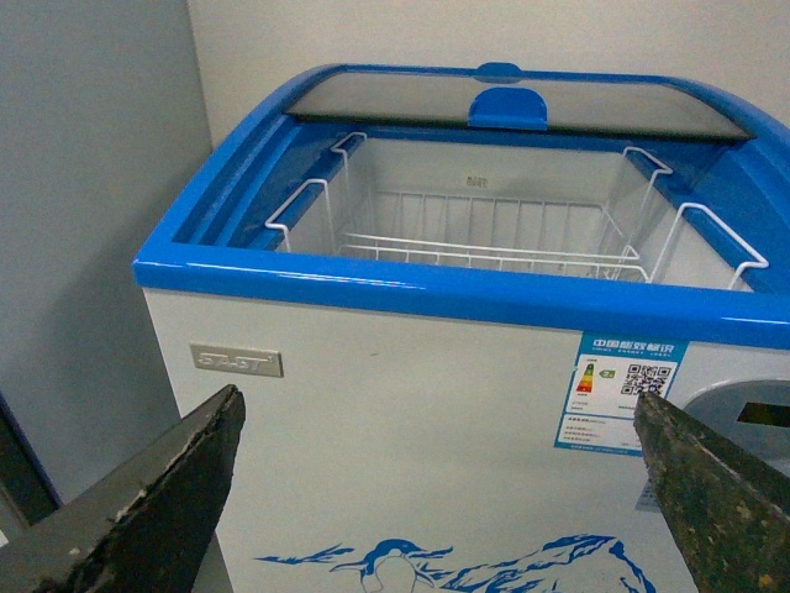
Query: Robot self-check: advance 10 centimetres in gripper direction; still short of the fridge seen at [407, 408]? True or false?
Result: True
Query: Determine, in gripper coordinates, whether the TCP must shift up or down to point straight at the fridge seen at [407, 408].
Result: Down
